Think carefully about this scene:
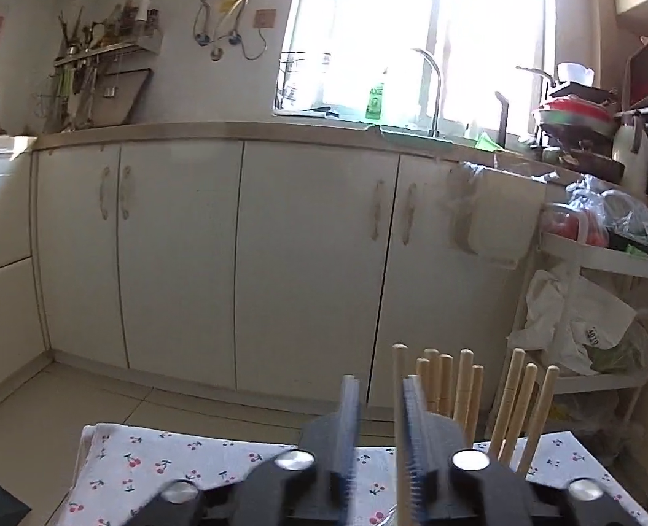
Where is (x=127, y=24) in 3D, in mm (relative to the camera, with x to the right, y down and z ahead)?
(-857, -999, 1197)

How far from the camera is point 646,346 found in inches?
23.60

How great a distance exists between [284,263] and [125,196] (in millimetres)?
486

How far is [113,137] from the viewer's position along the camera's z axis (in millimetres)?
891

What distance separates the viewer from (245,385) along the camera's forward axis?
102.0 cm

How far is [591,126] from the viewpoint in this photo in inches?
37.32

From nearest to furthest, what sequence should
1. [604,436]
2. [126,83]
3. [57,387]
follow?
[604,436], [57,387], [126,83]

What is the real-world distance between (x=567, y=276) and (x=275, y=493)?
798mm

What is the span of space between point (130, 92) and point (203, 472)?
1.51 metres

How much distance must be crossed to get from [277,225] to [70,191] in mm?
665

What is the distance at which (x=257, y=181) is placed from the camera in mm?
889

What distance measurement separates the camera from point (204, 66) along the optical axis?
1338mm

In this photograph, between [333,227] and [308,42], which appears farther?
[308,42]

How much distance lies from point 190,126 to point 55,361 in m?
0.96

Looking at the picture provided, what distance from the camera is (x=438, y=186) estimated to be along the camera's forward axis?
2.763 ft

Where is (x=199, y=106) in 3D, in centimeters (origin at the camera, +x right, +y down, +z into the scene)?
(-50.8, -62.5, 137.0)

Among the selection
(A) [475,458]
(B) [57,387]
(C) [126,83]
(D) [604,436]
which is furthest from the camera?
(C) [126,83]

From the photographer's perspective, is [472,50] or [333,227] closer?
[333,227]

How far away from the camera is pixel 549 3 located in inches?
46.42

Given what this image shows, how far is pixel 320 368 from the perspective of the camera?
3.222ft

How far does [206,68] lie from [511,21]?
4.316 feet

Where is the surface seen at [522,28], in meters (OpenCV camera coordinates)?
(0.829, -1.076, 1.280)
